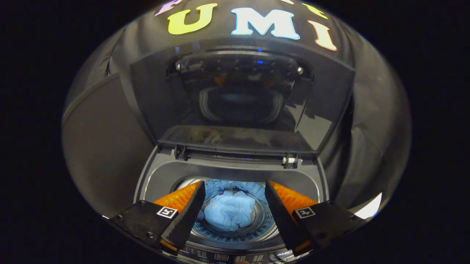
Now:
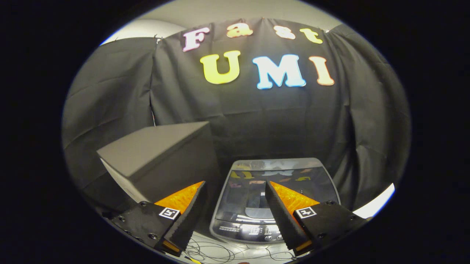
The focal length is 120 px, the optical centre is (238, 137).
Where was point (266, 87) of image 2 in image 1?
[243, 34]
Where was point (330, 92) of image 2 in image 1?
[331, 55]
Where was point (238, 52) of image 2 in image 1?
[214, 4]
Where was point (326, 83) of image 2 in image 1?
[327, 47]
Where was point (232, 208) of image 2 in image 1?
hidden
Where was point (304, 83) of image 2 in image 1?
[297, 37]
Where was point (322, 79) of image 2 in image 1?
[322, 41]
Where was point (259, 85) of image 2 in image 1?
[234, 32]
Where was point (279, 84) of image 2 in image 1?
[262, 32]
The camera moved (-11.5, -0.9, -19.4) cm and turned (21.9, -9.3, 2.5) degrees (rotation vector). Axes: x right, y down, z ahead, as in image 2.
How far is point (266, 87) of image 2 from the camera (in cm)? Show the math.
In image 1: (243, 34)
Lens distortion: too large to triangulate
Estimated depth ≈ 75.3 cm
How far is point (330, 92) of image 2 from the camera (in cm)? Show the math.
In image 1: (331, 55)
Lens distortion: too large to triangulate
Estimated depth ≈ 64.2 cm
